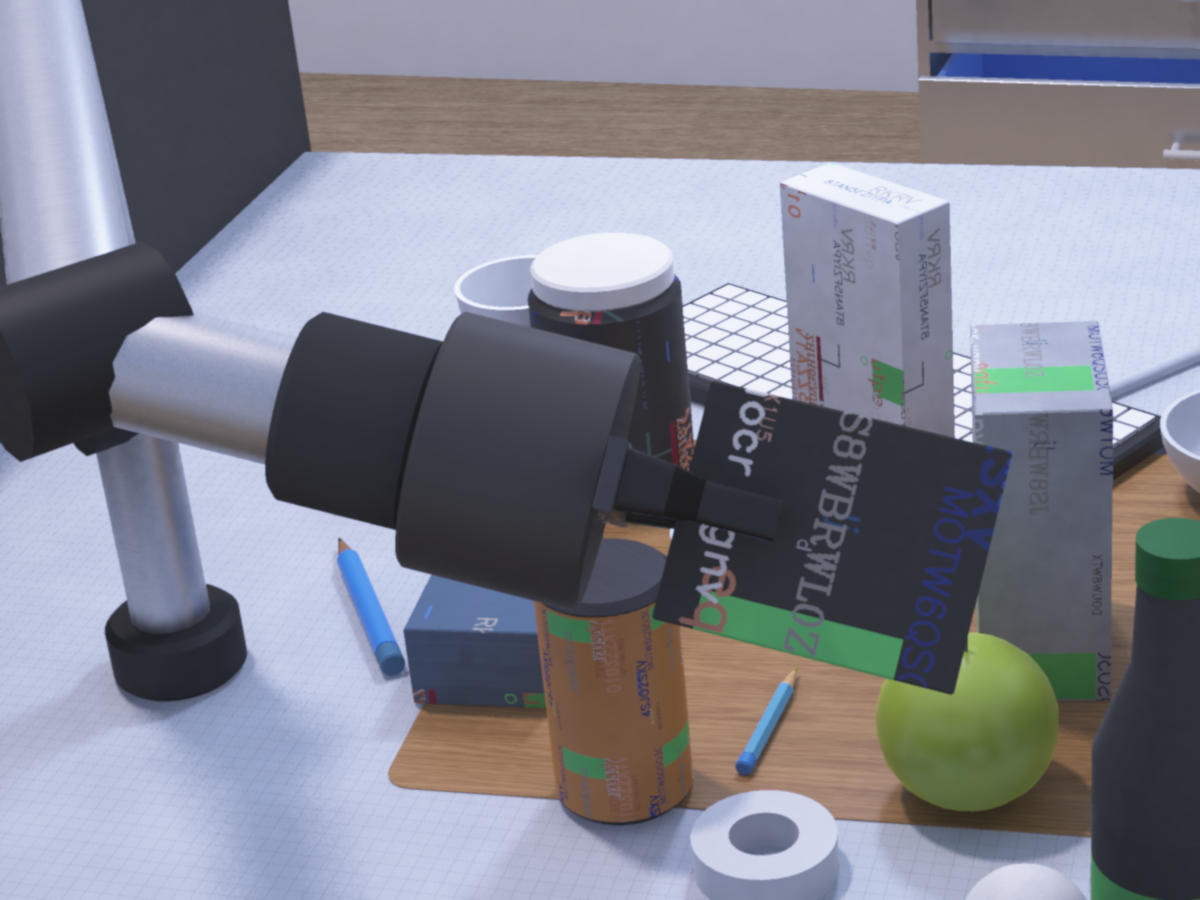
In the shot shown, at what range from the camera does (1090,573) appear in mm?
1143

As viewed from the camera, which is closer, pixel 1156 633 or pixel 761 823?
pixel 1156 633

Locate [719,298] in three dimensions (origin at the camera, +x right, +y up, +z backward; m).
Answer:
(0.080, 0.102, -1.604)

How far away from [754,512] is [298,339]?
0.15 m

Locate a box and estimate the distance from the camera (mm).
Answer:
(1049,498), 1127 mm

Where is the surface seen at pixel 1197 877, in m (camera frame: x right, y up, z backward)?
(0.223, -0.160, -0.894)

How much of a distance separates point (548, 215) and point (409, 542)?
3.621 feet

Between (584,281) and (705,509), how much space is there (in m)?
0.63

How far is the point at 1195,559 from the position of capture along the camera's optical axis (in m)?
0.85

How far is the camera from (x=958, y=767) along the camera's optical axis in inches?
42.03

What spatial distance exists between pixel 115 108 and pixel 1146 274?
28.43 inches

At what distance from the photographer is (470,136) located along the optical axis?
3817 mm

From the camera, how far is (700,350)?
1537 mm

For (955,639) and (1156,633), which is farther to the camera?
(1156,633)

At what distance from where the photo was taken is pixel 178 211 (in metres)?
1.77

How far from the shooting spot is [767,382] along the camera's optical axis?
1.49m

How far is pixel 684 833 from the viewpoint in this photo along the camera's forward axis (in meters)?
1.11

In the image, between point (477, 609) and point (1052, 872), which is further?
point (477, 609)
